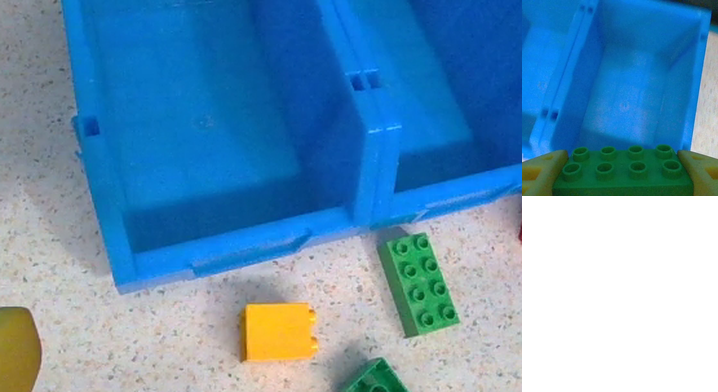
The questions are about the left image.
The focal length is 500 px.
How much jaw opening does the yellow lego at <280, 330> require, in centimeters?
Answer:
About 4.2 centimeters
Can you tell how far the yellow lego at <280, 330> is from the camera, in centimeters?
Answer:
About 29.6 centimeters
